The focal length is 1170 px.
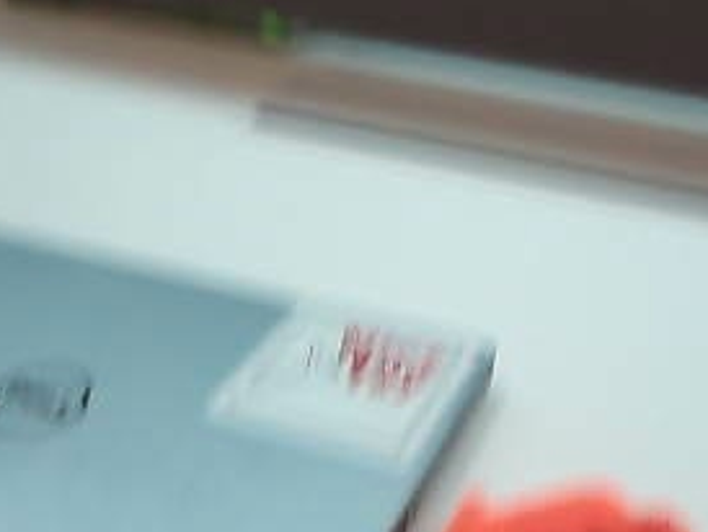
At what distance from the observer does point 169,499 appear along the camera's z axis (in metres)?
0.438

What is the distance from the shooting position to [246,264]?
631 mm

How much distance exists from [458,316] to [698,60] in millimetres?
322

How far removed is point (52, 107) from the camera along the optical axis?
0.819 m

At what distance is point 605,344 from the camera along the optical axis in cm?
56.6

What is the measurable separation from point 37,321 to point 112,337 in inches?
1.44

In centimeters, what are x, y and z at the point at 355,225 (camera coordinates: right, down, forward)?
(0.1, -2.3, 67.2)

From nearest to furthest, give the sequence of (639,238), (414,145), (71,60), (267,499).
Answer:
(267,499)
(639,238)
(414,145)
(71,60)

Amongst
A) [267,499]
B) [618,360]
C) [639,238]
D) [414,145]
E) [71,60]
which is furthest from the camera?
[71,60]

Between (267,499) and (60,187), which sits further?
(60,187)

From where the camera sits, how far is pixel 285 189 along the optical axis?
0.711 meters

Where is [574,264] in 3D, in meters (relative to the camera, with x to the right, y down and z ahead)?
(0.121, -0.001, 0.636)

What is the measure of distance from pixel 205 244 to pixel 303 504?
0.802 feet

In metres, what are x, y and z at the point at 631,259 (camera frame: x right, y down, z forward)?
(0.154, -0.003, 0.642)

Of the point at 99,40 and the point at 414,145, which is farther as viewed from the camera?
the point at 99,40

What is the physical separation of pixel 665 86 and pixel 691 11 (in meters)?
0.058

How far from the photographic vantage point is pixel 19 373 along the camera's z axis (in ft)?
1.666

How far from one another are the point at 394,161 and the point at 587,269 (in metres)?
0.173

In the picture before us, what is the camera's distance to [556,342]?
0.568m

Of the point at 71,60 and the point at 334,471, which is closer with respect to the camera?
the point at 334,471

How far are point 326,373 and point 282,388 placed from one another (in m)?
0.022

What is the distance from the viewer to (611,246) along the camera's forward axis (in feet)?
2.146

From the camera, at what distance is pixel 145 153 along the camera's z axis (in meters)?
0.752
